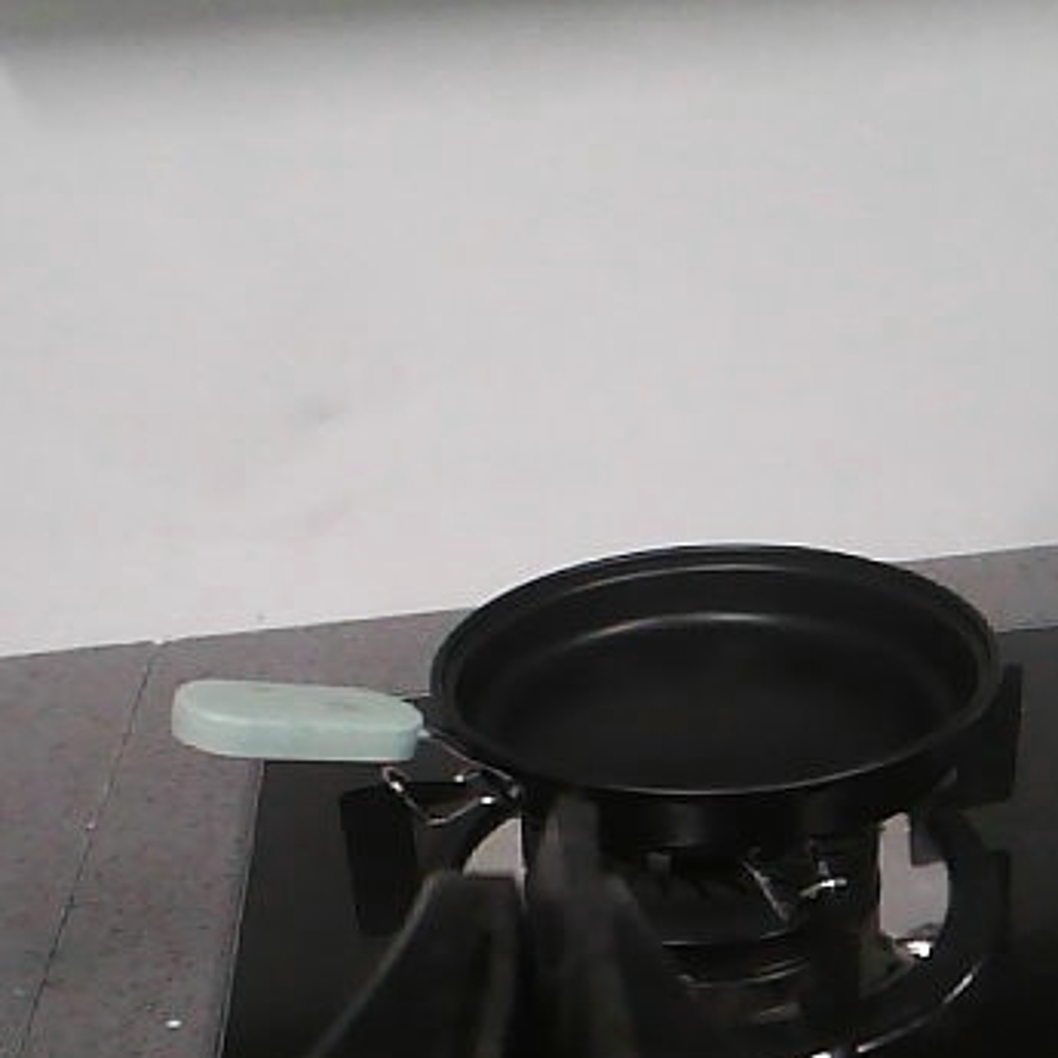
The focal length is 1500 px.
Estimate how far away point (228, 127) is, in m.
0.624
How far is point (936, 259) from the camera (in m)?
0.676
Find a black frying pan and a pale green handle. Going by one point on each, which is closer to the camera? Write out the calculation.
Black frying pan: pixel (734, 694), depth ≈ 47.8 cm
Pale green handle: pixel (249, 722), depth ≈ 35.8 cm
Comparison: 35.8 < 47.8
Closer: pale green handle
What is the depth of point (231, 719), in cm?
35.8
